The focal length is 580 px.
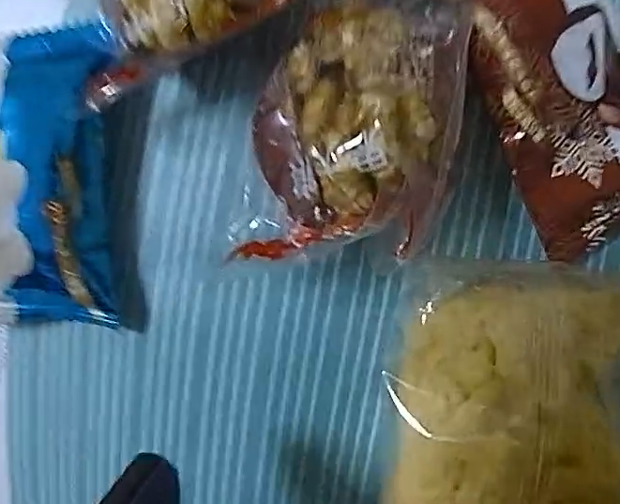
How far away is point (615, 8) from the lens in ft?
0.499

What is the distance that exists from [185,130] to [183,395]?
0.090m

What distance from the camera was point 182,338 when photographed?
0.636 feet

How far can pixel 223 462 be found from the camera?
0.643ft

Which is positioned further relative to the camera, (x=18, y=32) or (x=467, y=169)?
(x=18, y=32)

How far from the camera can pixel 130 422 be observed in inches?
7.78

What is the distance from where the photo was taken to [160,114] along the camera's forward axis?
189 mm

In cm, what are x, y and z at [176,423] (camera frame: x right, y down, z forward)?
(-4.9, 6.0, 19.6)

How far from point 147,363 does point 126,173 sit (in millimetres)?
66

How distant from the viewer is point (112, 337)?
196 millimetres

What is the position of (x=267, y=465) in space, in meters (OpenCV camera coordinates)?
(-0.017, 0.074, 0.195)

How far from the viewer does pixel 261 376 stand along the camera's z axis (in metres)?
0.193

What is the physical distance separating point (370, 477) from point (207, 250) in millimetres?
96

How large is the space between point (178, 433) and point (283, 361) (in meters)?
0.047

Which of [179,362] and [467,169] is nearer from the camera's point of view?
[467,169]

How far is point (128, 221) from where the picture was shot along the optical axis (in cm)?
19.2

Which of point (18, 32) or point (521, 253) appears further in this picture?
point (18, 32)
